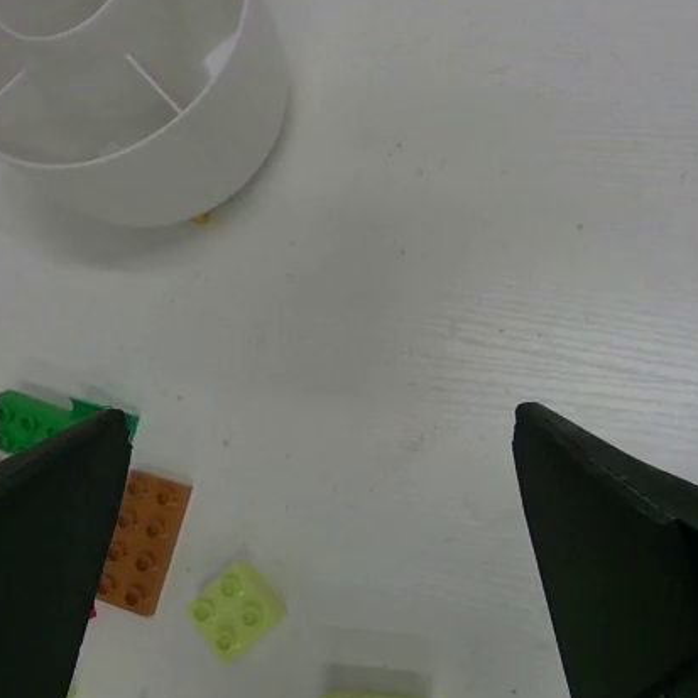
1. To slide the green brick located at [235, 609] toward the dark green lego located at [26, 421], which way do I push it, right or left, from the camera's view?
left
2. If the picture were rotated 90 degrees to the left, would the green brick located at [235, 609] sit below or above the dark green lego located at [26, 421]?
above
